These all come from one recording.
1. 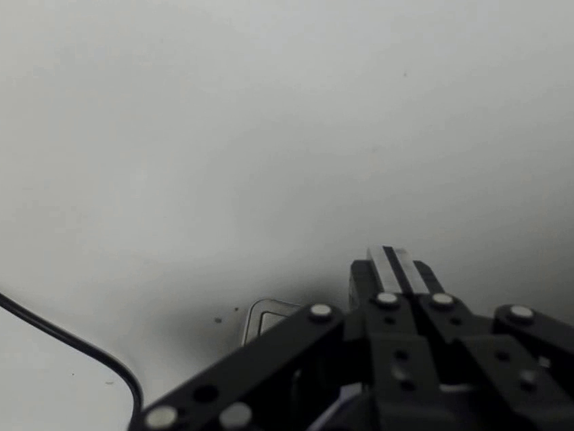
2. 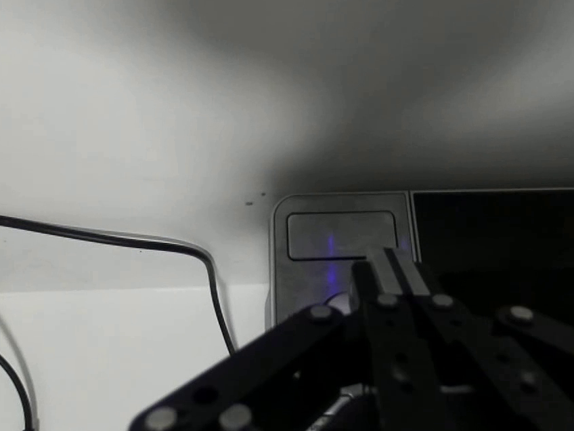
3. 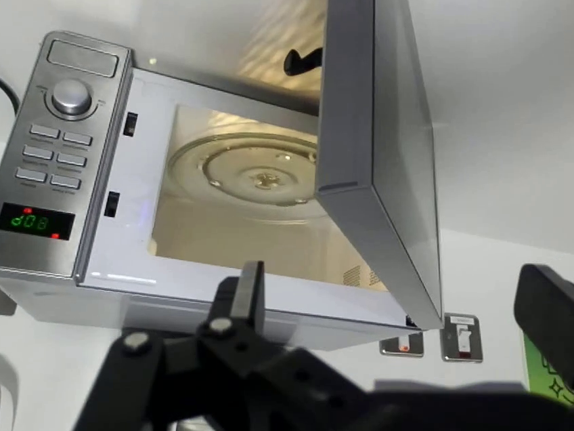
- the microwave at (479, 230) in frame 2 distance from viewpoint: 26.1 cm
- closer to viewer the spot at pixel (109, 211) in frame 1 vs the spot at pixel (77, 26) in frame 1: the spot at pixel (77, 26) in frame 1
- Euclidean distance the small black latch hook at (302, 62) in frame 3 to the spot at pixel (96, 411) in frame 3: 43.1 cm
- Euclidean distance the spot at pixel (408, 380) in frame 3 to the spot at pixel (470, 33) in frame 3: 56.4 cm
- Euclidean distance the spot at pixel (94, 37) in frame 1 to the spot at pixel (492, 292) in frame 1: 26.8 cm
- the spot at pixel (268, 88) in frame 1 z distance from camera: 22.5 cm
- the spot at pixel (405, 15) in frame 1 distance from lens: 20.1 cm
